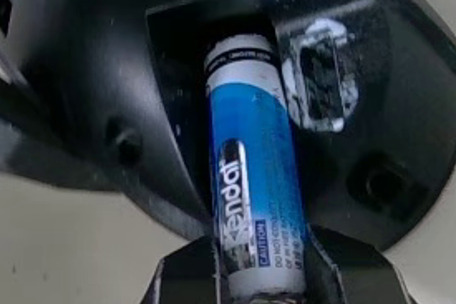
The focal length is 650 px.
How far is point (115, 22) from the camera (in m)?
0.11
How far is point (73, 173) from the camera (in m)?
0.12
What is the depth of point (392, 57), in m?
0.10
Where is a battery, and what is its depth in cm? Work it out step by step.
Pixel: (254, 193)
Edges: (213, 186), (297, 173)
Apparent size = √((297 − 213)² + (186 − 173)²) = 85 px
True size ≈ 1.3 cm
Distance = focal length × true size / apparent size = 650 × 1.3 / 85 = 9.9 cm
